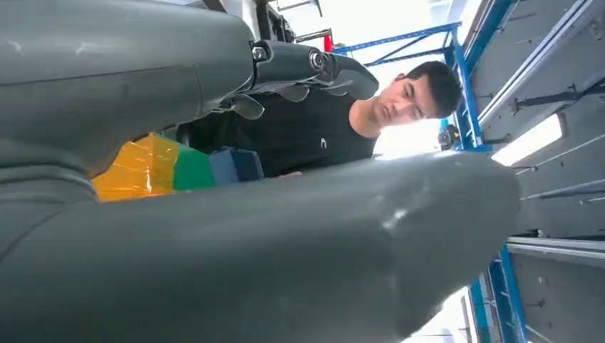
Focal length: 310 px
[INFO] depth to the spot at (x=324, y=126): 110 centimeters
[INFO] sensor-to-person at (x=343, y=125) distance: 110 centimeters
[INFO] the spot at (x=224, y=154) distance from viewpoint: 70 centimeters
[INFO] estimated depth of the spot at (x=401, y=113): 97 centimeters
